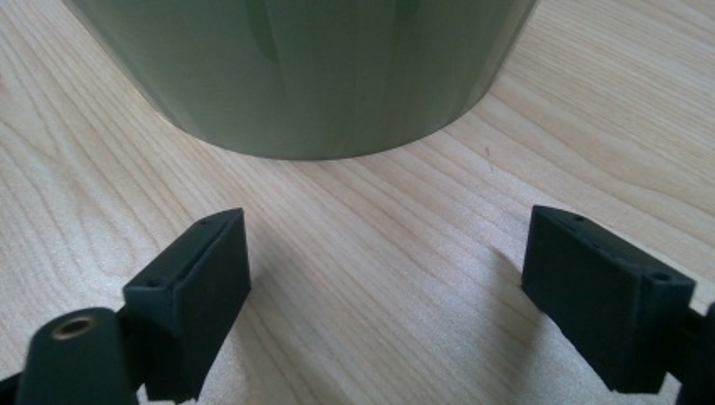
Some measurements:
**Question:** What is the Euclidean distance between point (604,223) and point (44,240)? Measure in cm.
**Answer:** 16.9 centimeters

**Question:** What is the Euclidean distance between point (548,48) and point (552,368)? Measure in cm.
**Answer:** 12.5 centimeters

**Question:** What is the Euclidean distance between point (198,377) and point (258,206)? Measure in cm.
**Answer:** 5.8 centimeters

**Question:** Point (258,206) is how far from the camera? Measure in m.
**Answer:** 0.114 meters

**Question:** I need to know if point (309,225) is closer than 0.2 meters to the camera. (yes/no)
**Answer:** yes

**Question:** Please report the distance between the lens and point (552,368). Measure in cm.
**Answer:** 9.2 centimeters

